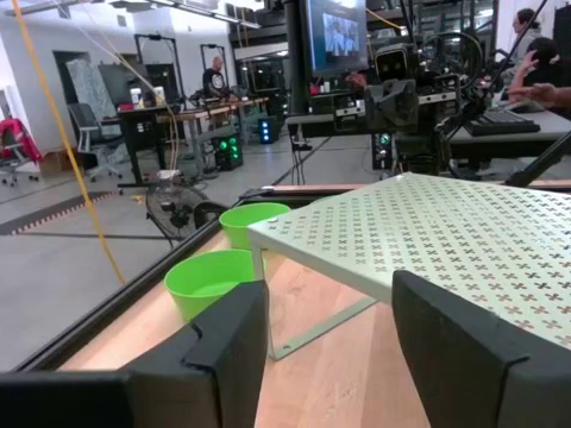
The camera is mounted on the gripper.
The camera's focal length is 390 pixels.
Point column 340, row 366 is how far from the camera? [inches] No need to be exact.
13
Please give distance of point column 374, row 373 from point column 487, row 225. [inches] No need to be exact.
6
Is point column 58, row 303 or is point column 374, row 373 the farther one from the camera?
point column 58, row 303
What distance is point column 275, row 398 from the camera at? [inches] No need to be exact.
12
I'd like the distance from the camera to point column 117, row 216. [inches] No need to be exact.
141
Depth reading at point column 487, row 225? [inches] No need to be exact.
11
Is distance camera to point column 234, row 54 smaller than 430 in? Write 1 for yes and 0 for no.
1
